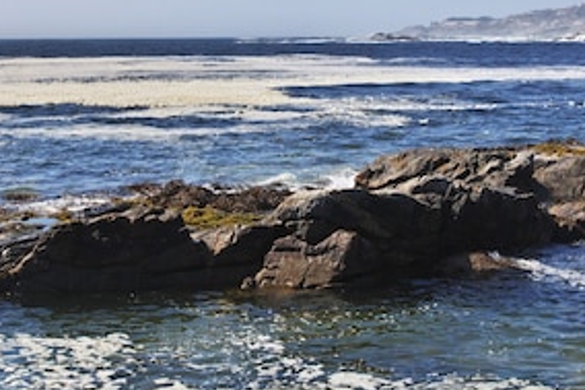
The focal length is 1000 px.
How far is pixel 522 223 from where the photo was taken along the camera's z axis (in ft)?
92.4

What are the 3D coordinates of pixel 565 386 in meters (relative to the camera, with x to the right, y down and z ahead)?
(4.37, 3.05, 16.44)

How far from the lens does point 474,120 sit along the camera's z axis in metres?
62.8

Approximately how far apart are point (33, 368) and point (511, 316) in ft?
31.5

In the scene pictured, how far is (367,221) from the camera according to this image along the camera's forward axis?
83.1 feet

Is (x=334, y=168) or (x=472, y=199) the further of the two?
(x=334, y=168)

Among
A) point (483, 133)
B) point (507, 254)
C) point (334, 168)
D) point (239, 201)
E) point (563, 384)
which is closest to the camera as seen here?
point (563, 384)

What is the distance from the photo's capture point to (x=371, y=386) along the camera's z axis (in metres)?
16.6

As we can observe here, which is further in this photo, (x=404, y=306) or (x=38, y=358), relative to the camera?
(x=404, y=306)

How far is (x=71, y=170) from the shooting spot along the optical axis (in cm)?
4288

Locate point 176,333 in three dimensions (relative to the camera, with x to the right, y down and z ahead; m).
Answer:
(-2.33, 2.74, 20.18)

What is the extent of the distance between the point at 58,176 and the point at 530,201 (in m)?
20.6

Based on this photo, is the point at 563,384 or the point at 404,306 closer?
the point at 563,384

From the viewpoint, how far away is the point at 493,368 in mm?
17490

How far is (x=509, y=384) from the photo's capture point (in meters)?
16.6

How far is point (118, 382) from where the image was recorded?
1711 centimetres

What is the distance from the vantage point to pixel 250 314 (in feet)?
70.9

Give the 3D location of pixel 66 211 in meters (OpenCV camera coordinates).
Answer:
(-7.35, 0.53, 32.47)

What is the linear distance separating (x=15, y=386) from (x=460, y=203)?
1430cm

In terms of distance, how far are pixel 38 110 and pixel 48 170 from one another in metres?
31.9

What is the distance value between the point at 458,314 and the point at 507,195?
8.24m

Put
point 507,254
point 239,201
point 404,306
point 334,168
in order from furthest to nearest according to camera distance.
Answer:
point 334,168, point 239,201, point 507,254, point 404,306

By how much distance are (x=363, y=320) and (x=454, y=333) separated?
6.59 feet
